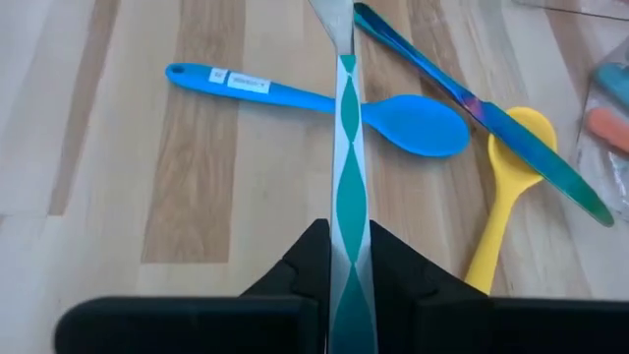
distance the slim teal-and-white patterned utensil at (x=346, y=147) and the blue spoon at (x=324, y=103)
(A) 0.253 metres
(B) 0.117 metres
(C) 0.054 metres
B
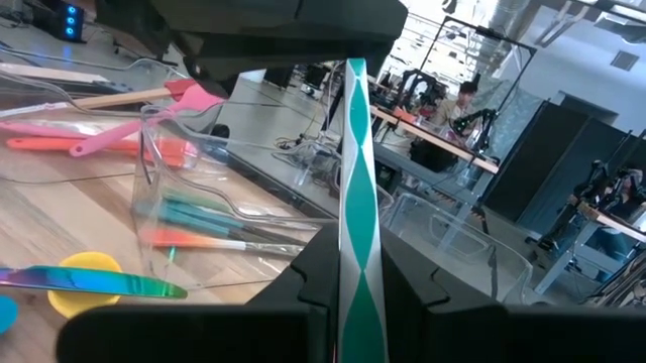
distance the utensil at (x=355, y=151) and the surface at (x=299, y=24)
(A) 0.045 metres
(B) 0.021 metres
A
